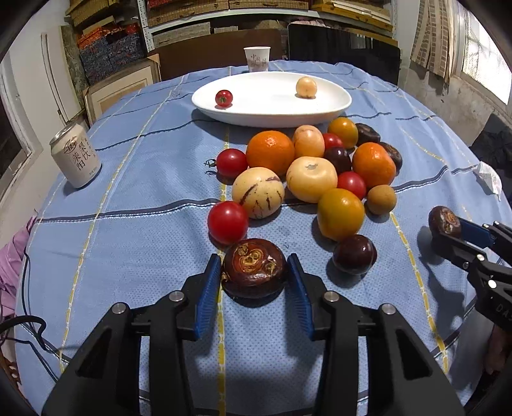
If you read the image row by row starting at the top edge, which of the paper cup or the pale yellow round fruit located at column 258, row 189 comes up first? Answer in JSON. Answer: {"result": "the paper cup"}
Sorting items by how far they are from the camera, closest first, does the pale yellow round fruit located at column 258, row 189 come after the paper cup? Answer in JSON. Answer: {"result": "no"}
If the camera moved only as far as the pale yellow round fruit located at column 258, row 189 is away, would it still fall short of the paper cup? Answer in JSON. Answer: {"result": "yes"}
